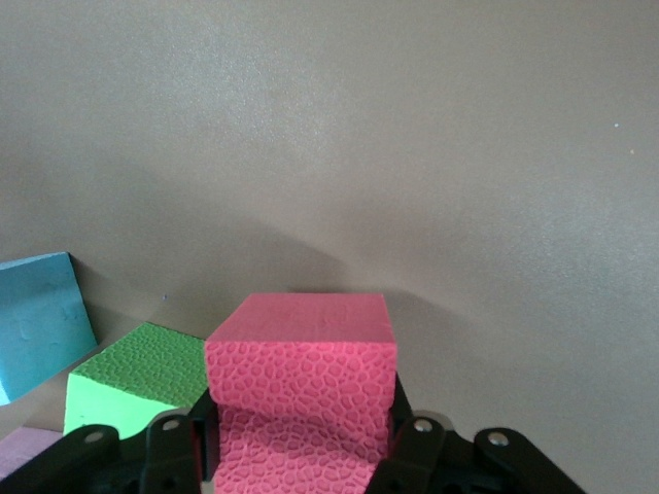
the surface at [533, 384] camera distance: 21 cm
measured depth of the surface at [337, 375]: 13 cm
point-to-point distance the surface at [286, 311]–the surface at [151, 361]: 9 cm
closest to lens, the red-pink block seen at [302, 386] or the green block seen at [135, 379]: the red-pink block
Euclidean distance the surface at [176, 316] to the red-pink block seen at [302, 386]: 13 cm
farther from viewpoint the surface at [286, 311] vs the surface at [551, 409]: the surface at [551, 409]
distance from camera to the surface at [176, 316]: 23 cm
